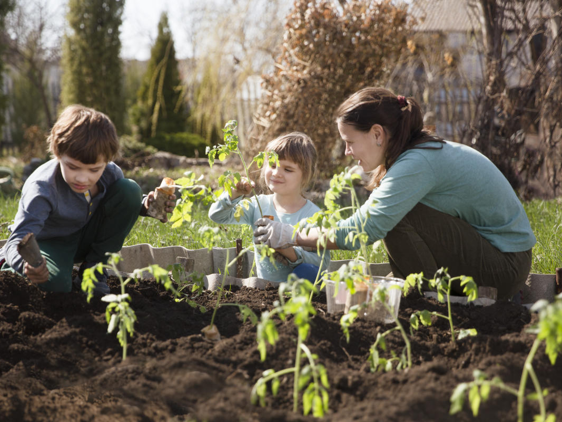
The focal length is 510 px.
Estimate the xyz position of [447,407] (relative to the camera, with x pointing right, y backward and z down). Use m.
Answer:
(0.43, -1.32, 0.50)

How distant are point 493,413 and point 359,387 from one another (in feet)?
1.15

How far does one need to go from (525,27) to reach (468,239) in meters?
3.46

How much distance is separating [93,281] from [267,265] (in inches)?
35.0

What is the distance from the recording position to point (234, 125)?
6.78ft

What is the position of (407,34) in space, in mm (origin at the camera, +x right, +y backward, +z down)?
(1315, -5330, -1831)

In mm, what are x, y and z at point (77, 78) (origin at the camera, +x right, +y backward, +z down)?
(-3604, -9069, -2342)

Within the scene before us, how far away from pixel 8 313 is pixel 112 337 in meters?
0.47

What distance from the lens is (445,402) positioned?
1.33 metres

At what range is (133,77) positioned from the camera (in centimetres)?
1567

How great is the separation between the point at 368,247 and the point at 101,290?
121 cm

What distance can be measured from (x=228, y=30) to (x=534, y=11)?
3.44 metres

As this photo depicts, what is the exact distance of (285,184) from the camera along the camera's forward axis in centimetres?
275

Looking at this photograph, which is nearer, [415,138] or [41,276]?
[41,276]

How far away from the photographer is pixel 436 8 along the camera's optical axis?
6.21m

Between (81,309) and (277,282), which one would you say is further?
(277,282)

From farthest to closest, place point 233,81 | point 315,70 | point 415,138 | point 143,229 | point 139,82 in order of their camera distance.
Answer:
point 139,82 → point 233,81 → point 315,70 → point 143,229 → point 415,138

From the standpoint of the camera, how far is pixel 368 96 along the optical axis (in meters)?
2.30

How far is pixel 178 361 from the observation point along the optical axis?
1540 millimetres

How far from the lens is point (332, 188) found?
1777mm

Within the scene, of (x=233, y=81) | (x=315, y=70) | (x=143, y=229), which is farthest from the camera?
(x=233, y=81)

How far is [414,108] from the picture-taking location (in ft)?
7.71
